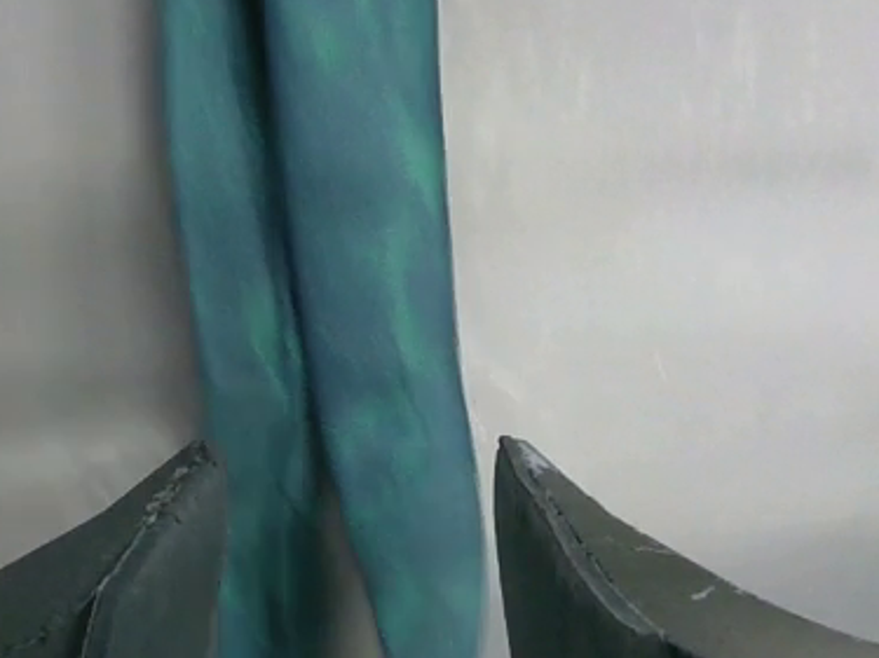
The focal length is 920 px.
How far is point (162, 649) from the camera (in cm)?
10.6
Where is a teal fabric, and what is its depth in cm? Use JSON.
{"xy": [301, 29], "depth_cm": 15.4}
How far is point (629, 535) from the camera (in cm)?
10.3
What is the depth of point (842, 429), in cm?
22.4
